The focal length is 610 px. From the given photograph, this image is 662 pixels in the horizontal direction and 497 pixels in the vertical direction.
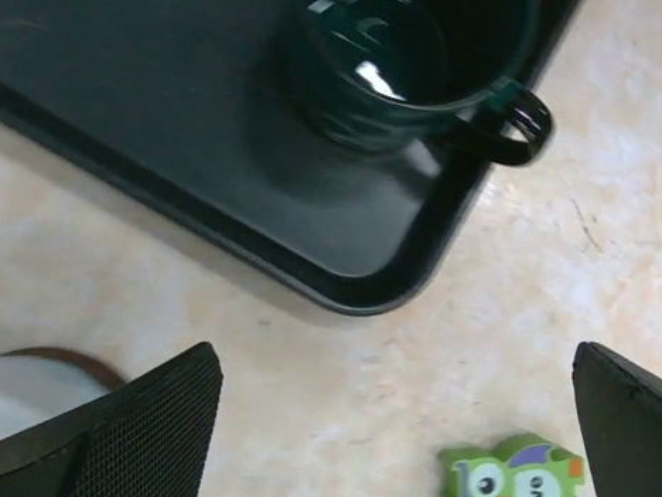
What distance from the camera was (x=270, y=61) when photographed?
0.29 metres

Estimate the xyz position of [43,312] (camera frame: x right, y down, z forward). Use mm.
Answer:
(-121, 27, 271)

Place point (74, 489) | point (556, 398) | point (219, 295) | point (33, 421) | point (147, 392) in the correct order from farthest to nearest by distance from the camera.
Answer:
1. point (556, 398)
2. point (219, 295)
3. point (33, 421)
4. point (147, 392)
5. point (74, 489)

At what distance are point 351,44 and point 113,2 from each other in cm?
10.5

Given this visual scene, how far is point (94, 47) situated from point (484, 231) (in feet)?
0.64

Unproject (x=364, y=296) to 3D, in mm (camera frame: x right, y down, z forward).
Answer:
(16, 22, 276)

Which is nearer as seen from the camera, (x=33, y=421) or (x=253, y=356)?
(x=33, y=421)

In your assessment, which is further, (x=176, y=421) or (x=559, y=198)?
(x=559, y=198)

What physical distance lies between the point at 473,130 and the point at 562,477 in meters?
0.17

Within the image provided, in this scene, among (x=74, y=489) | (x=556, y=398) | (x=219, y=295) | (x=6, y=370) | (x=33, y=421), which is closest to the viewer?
(x=74, y=489)

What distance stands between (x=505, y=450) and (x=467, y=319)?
67mm

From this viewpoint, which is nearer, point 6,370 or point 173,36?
point 6,370

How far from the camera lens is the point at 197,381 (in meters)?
0.13

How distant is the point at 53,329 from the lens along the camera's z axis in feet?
0.89

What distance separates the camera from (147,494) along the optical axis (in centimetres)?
10.7

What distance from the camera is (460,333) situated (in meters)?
0.30

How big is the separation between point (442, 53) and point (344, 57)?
0.156 ft

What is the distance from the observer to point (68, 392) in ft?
0.75

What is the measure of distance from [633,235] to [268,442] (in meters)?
0.22

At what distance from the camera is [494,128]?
0.24 meters

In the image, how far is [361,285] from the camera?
0.936ft

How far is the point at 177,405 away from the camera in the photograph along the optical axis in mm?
121

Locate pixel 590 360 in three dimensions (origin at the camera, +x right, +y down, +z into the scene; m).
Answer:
(0.058, 0.025, 0.130)
